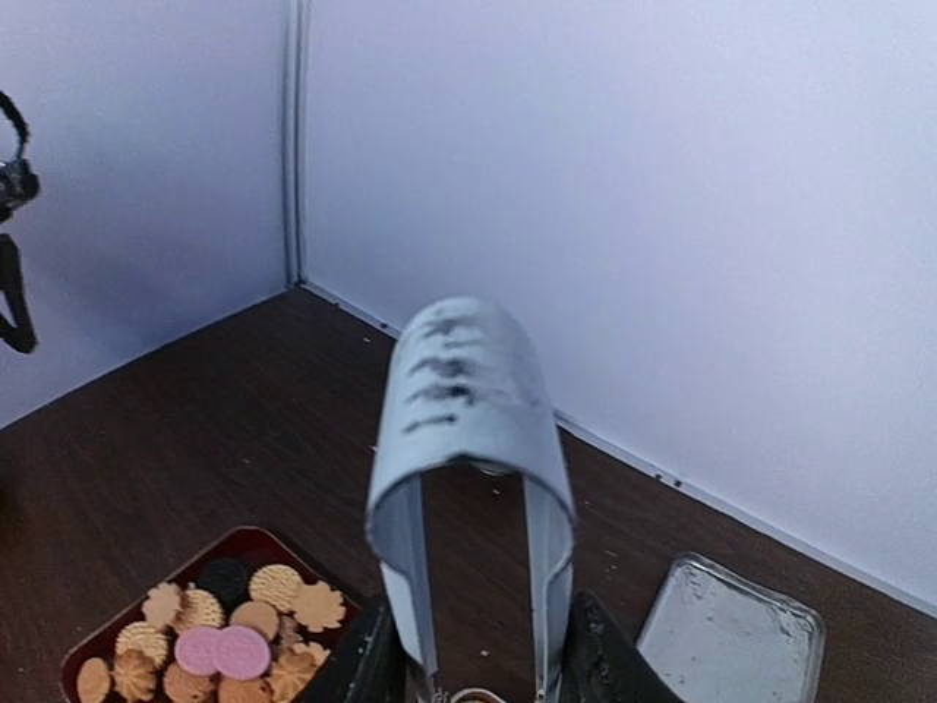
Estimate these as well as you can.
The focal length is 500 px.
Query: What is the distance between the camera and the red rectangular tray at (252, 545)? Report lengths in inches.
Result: Looks like 15 inches.
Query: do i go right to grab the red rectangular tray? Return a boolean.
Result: False
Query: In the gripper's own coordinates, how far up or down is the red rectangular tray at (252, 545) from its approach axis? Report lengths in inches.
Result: For the arm to point straight at the red rectangular tray at (252, 545), its up/down shift in gripper coordinates is 9 inches down.
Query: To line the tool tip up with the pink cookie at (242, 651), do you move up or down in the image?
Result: Head down to aim at the pink cookie at (242, 651).
